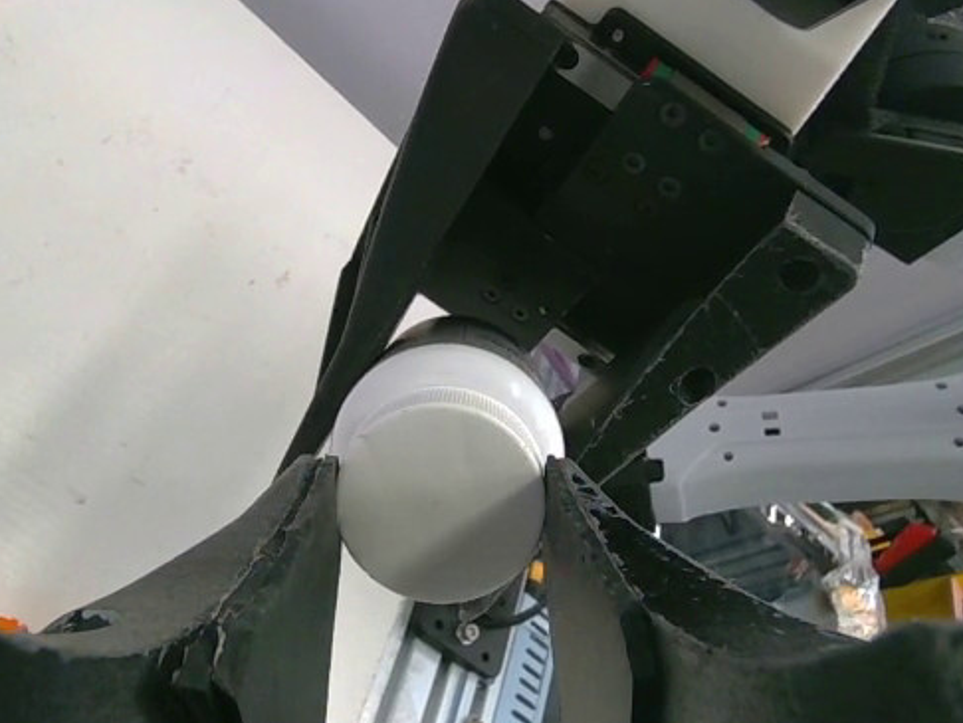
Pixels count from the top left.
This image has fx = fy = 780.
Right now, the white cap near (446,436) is 13 millimeters from the gripper tips.
